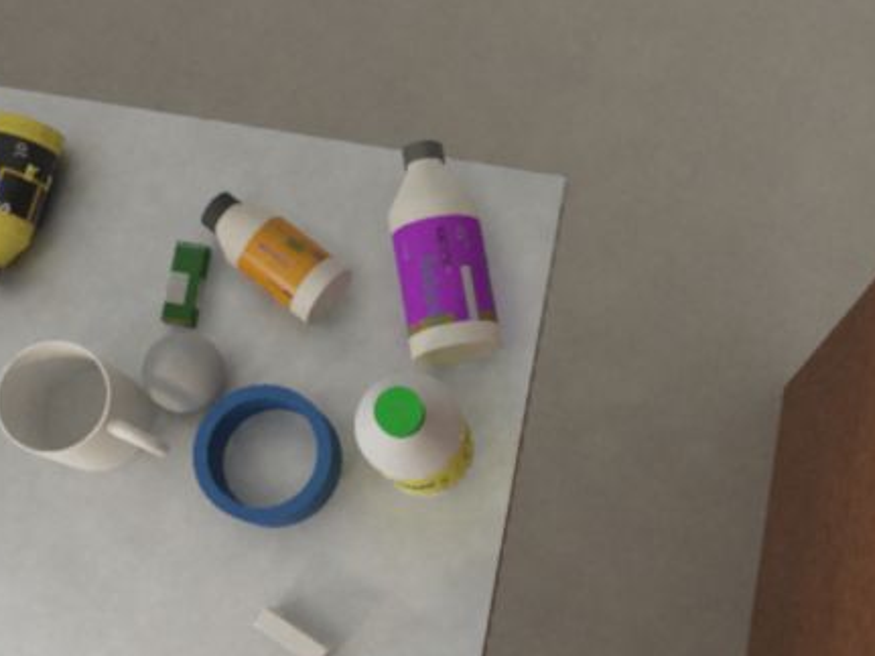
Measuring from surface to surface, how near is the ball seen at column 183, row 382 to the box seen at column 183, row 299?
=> about 1.1 centimeters
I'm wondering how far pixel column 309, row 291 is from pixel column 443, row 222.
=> about 10.6 centimeters
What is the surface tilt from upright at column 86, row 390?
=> about 90°
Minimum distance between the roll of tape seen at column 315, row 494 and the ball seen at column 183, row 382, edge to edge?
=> about 1.0 centimeters
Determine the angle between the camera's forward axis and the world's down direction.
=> about 14°
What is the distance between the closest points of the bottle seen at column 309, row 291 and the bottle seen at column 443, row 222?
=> about 3.3 centimeters
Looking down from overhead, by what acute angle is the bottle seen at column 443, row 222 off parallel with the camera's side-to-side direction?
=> about 81°
